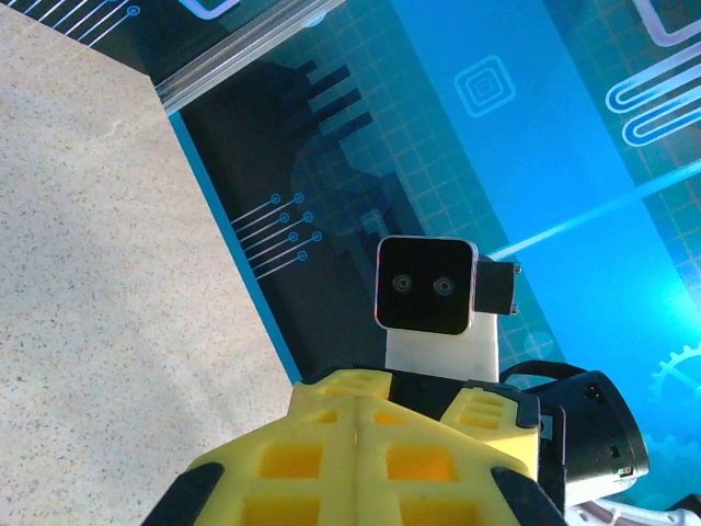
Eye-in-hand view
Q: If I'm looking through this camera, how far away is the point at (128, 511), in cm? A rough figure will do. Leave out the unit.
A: 35
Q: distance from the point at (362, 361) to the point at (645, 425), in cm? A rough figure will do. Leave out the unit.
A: 44
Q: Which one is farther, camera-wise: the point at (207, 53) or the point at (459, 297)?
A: point at (207, 53)
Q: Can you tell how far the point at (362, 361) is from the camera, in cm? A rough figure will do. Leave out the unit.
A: 73
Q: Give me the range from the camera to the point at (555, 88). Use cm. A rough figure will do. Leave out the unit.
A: 63
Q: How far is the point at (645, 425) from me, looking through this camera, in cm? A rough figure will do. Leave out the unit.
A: 63
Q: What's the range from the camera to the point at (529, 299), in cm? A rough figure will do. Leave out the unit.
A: 66
